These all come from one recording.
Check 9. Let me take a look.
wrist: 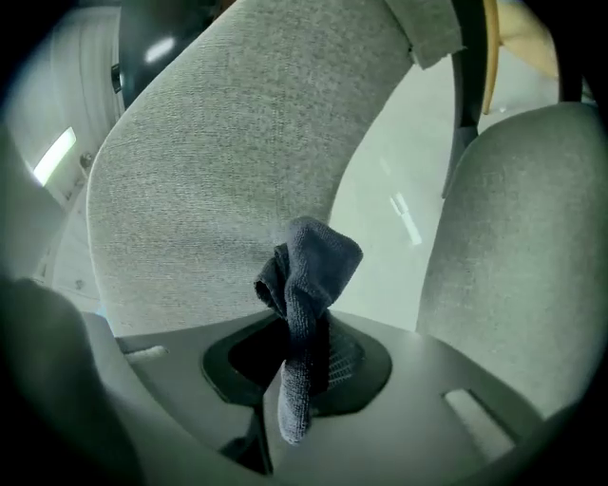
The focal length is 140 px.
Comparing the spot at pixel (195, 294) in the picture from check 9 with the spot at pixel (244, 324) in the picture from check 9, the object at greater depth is the spot at pixel (195, 294) in the picture from check 9.
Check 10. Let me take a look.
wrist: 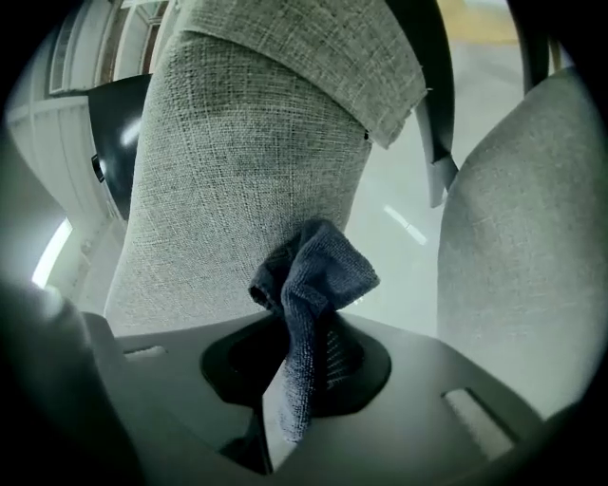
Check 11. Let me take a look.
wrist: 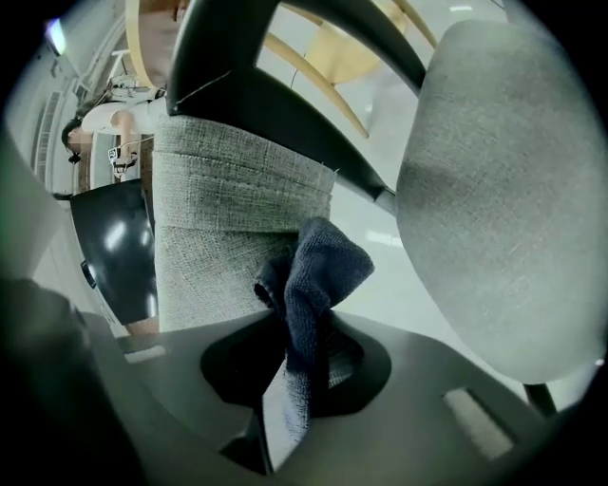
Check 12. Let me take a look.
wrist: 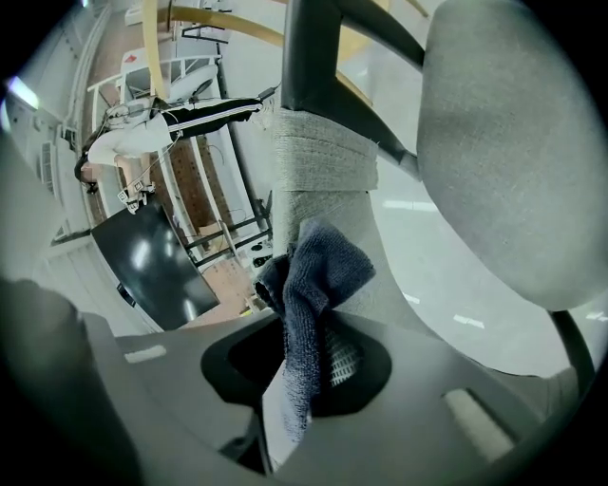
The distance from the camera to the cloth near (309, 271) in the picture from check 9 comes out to 9 centimeters.
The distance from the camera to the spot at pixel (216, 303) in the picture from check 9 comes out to 11 centimeters.
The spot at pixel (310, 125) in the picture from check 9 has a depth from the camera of 9 centimeters.
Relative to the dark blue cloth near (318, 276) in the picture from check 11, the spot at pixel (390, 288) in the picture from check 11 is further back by 47 centimeters.
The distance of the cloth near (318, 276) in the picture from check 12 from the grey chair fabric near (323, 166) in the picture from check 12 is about 7 centimeters.
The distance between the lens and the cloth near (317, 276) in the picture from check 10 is 9 centimeters.
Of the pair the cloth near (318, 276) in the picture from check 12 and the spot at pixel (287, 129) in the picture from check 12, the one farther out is the cloth near (318, 276) in the picture from check 12.
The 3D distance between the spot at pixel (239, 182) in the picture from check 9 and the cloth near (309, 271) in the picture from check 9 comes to 8 centimeters.
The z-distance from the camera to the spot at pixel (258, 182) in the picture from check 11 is 7 centimeters.
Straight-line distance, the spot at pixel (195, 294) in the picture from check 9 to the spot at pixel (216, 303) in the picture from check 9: 2 centimeters.
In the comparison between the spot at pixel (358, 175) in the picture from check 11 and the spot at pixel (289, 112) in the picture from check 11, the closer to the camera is the spot at pixel (289, 112) in the picture from check 11.
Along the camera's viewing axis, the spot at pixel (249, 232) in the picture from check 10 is 7 centimeters out.
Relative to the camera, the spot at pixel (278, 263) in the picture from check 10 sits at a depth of 10 centimeters.
